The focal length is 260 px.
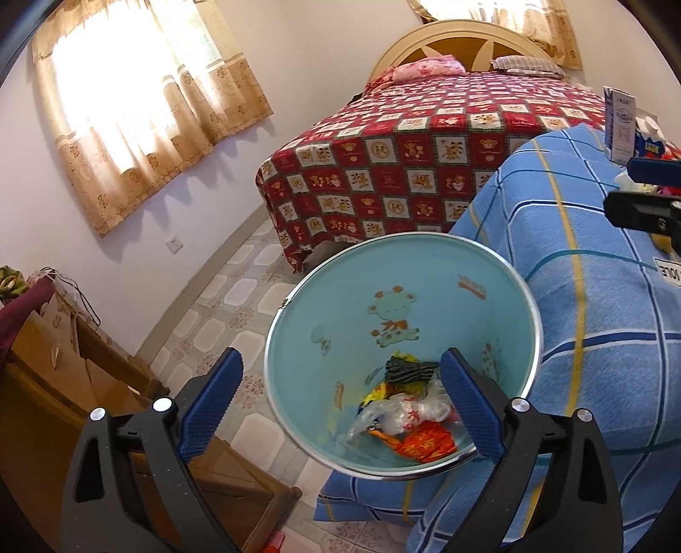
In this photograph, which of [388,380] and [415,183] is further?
[415,183]

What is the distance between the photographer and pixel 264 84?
168.4 centimetres

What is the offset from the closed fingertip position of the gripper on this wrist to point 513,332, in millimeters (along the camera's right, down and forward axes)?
(144, 8, 51)

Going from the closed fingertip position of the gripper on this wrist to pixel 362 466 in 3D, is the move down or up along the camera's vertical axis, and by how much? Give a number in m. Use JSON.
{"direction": "down", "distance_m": 0.073}

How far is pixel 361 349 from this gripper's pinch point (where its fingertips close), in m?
0.220

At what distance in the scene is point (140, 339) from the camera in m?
1.167

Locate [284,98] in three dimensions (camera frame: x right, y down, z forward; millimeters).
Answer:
(-503, -1626, 1898)

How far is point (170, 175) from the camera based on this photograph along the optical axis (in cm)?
117.7

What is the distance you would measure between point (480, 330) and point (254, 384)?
2.907 feet

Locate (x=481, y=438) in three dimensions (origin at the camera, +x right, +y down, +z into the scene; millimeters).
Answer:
(46, 52, 66)

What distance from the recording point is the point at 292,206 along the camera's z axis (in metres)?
0.983

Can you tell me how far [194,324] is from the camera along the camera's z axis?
130.9 centimetres

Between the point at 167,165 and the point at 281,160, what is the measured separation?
86.2 centimetres

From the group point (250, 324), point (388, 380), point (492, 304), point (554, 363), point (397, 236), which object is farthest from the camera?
point (250, 324)

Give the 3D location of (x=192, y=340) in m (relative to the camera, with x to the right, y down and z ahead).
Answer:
(-0.792, 0.323, 1.218)

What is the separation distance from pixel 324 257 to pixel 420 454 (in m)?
1.095

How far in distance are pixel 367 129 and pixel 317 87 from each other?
2.299 m

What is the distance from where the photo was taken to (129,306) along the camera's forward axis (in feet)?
3.618

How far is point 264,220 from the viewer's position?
1.929 metres

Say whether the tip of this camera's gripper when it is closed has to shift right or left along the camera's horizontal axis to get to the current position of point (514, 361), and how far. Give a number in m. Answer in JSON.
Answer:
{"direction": "right", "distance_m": 0.142}

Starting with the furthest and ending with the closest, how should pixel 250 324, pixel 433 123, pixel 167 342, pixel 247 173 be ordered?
1. pixel 247 173
2. pixel 167 342
3. pixel 250 324
4. pixel 433 123

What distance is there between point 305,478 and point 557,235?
0.814 m

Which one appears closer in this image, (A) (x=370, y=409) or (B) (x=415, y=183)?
(A) (x=370, y=409)

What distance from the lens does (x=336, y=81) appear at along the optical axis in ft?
7.196

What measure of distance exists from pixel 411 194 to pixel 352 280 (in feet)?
1.797

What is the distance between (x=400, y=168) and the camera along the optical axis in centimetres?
68.5

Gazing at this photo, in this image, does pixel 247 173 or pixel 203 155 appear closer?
pixel 203 155
